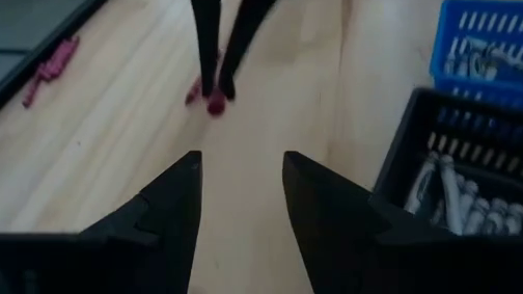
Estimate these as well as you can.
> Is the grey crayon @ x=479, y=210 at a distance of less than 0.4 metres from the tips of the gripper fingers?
Yes
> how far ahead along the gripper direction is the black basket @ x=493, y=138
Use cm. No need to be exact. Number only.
11
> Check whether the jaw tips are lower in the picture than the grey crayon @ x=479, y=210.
No
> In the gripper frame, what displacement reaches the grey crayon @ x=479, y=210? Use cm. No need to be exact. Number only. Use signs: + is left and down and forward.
[-16, 8, 8]
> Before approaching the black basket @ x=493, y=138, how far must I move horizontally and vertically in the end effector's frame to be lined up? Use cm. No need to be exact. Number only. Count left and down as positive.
[-17, 4]
